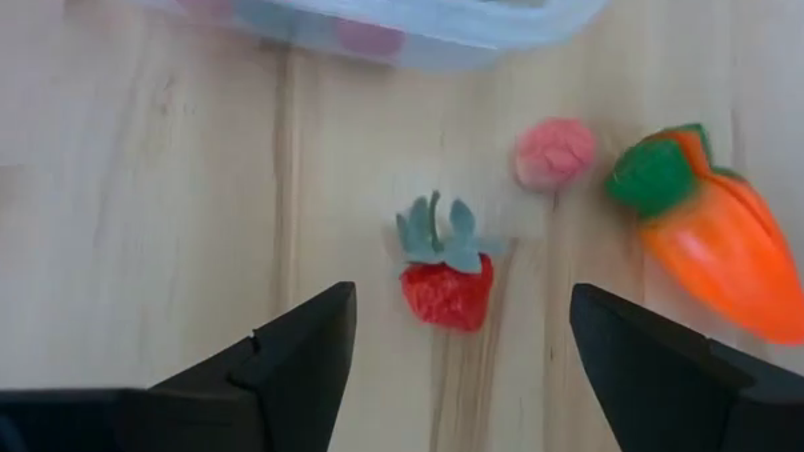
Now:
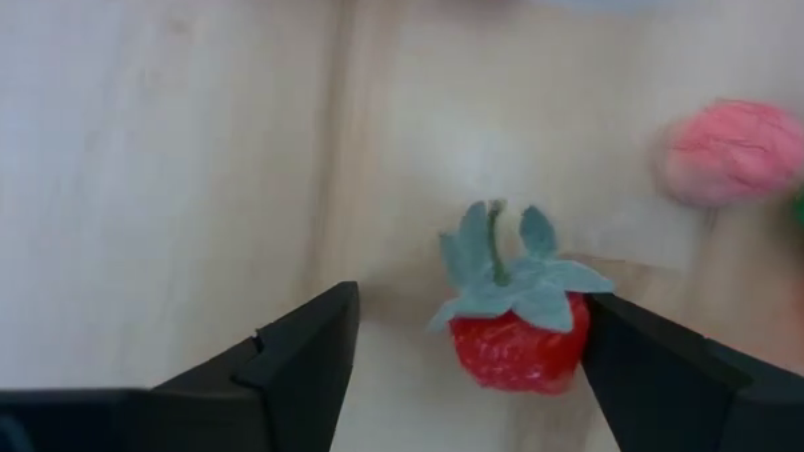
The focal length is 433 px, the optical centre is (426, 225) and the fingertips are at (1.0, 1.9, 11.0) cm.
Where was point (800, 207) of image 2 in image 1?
[608, 184]
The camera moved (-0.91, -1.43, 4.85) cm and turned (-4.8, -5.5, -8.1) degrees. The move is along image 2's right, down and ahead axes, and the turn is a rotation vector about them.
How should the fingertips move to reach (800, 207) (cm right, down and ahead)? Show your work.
Match in image 1: (608, 184)
Lens distortion: small
With the camera's turn undone = (608, 184) rotated by (4.8, 5.5, 8.1) degrees = (668, 175)
Disparity in x = 668 - 800 = -132 px
Pixels from centre = 668 - 426 = 242 px
Depth = (focal length * move right - pixels from centre * move ahead) / disparity = (433 * (-0.91) - 242 * 4.85) / (-132) = (-394.03 - 1173.7) / (-132) = -1567.73 / (-132) = 11.9 cm
Right of the camera = (x - centre x) * depth / focal length = (800 - 426) * 11.9 / 433 = 10.3 cm
Down from the camera = (y - centre y) * depth / focal length = (207 - 225) * 11.9 / 433 = -0.5 cm
From the fingertips = (right, down, depth) - fingertips = (10.3, -0.5, 11.9) - (1.0, 1.9, 11.0) = (9.3, -2.4, 0.9) cm
Between the fingers? no
